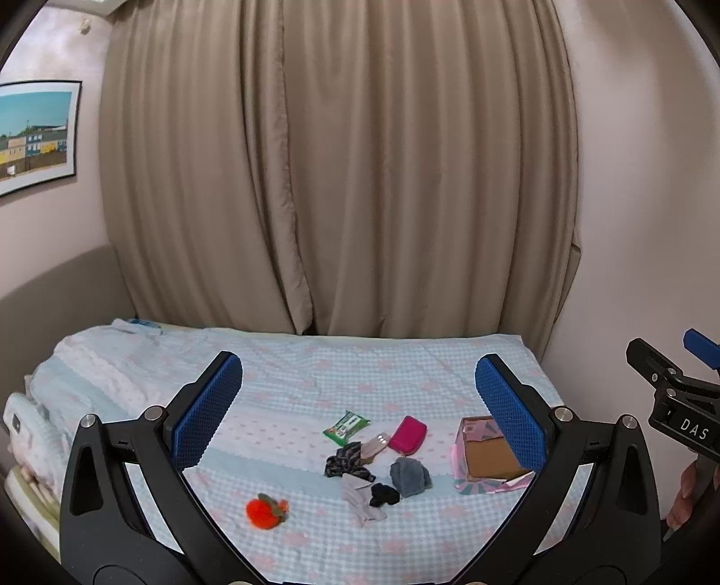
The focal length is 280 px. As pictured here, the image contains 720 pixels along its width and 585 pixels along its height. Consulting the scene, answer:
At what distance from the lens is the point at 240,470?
0.496 metres

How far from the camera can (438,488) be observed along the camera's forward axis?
1.521ft

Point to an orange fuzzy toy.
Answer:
(266, 512)

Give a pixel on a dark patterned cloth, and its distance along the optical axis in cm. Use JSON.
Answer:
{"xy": [344, 464], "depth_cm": 51.6}

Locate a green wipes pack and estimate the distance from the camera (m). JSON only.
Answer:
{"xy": [345, 428], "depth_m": 0.621}

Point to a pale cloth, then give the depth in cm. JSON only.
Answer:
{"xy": [360, 500], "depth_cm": 44.9}

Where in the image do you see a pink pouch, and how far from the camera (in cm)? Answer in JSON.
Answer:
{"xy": [407, 434], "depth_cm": 58.6}

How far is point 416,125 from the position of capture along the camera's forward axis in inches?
30.02

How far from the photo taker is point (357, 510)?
1.392 feet

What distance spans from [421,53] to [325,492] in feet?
4.105

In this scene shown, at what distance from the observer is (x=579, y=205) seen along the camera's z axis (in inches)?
27.81

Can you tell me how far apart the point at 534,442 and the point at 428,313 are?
3.223ft

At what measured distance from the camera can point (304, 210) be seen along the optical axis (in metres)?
0.917

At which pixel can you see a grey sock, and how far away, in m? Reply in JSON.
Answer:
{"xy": [410, 477], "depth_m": 0.468}

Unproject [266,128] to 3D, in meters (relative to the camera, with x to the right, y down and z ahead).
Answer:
(-0.297, -0.483, 0.757)

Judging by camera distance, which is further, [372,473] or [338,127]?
[338,127]

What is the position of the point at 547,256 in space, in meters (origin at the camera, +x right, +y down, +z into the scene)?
(0.699, -0.085, 0.860)

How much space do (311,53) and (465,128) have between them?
58.6 cm

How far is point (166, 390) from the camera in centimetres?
67.3

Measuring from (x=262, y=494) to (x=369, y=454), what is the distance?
0.263 m

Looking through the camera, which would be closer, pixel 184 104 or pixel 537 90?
pixel 537 90

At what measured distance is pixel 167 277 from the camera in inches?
38.25
